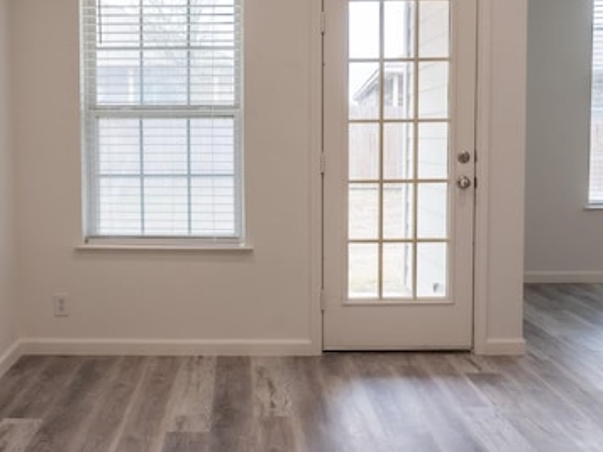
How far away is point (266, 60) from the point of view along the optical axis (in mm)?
2929

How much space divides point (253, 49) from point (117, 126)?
2.76 feet

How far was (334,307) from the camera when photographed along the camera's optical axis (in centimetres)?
317

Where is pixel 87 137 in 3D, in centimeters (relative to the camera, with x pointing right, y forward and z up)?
(-117, 290, 48)

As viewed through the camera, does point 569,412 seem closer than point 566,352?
Yes

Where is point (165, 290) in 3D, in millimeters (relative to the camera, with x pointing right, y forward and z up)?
(-753, 3032, -352)

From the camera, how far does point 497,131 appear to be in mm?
3133

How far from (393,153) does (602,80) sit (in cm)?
258

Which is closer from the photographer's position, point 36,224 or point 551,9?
point 36,224

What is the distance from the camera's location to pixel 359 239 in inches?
124

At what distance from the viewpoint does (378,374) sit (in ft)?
9.68

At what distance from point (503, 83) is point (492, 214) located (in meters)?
0.69

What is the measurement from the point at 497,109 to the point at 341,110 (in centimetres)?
82

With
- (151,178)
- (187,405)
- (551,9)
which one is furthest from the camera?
(551,9)

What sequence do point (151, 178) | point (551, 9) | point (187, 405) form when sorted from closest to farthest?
point (187, 405)
point (151, 178)
point (551, 9)

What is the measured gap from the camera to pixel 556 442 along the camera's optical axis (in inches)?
94.2

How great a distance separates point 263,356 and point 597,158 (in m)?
3.32

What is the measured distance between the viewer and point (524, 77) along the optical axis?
314 centimetres

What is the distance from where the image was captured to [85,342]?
3.00 m

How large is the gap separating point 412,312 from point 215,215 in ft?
3.92

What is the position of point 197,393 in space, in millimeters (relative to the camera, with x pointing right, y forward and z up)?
(-492, 2626, -776)

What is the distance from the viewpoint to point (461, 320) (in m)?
3.27
